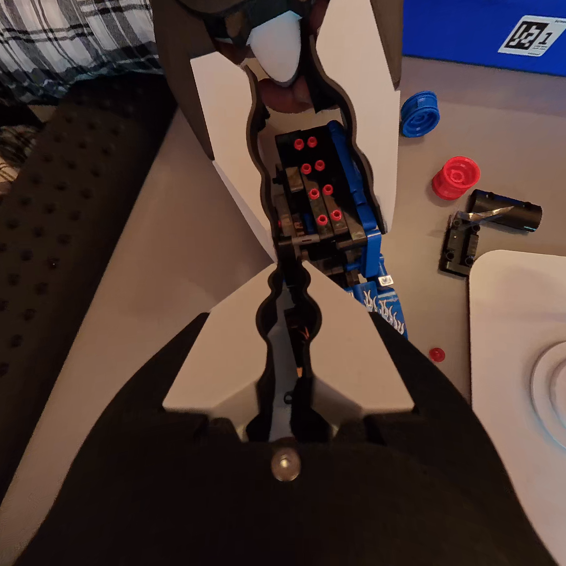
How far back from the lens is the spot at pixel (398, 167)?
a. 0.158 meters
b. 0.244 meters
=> b
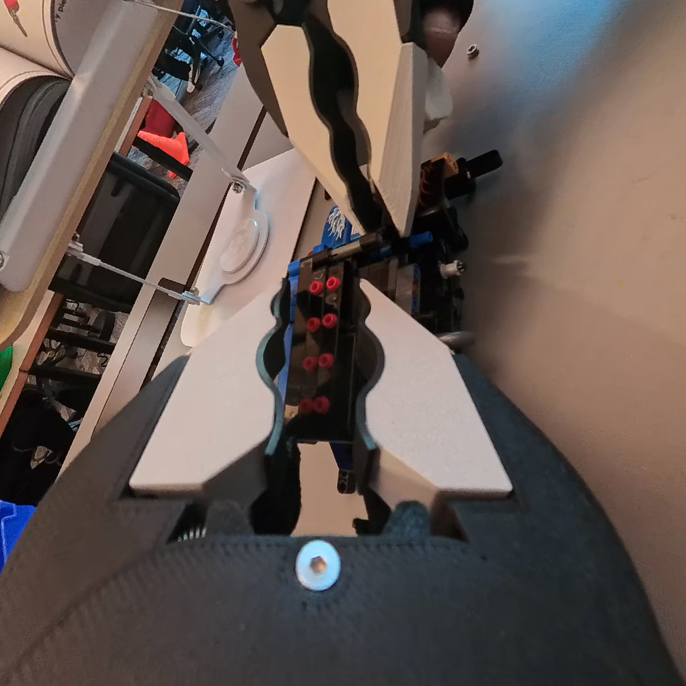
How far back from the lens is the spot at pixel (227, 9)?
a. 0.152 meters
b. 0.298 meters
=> b
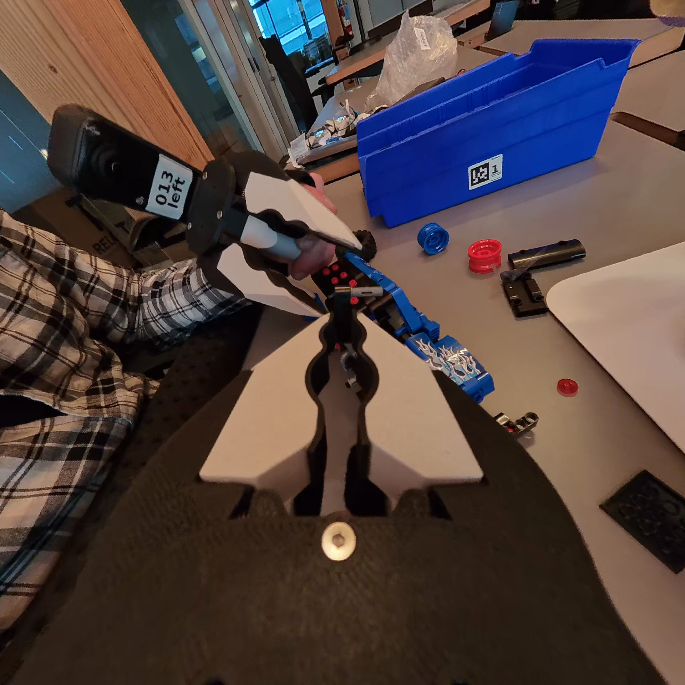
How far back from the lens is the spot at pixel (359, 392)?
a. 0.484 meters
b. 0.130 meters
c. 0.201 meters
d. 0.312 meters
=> c
